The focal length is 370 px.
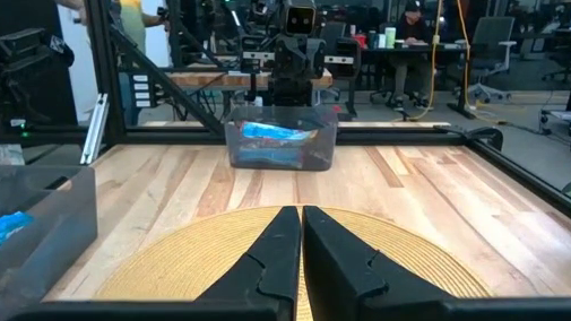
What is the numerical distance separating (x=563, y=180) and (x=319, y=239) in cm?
327.7

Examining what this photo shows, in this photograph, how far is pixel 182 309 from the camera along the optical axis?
0.113 ft

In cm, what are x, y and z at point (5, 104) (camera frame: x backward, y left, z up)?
(-72.8, 57.6, 11.5)

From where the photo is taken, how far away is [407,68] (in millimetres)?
4588

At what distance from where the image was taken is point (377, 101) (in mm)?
4946

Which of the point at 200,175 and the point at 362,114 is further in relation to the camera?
the point at 362,114

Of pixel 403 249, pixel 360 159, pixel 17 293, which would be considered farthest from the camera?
pixel 360 159

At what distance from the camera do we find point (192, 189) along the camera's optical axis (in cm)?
55.7

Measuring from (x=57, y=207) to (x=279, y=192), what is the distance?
29.4 centimetres

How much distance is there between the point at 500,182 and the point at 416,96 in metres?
4.47

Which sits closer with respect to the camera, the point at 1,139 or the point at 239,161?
the point at 239,161

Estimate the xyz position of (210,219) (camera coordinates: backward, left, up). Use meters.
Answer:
(-0.465, 0.095, -0.075)

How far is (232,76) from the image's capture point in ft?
5.58

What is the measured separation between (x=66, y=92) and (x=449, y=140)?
10.874ft

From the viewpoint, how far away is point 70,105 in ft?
10.42

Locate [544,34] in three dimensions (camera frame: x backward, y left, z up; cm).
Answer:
(-467.3, -322.0, 156.9)

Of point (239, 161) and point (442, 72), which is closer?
point (239, 161)

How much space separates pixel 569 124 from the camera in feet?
12.26

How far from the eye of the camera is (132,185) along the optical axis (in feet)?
1.85

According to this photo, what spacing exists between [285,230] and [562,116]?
4603 millimetres

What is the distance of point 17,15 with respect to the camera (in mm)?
2717

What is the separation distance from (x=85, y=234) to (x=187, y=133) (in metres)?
0.40

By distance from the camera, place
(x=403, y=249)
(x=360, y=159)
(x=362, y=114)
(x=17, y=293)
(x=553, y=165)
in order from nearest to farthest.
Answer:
(x=17, y=293)
(x=403, y=249)
(x=360, y=159)
(x=553, y=165)
(x=362, y=114)
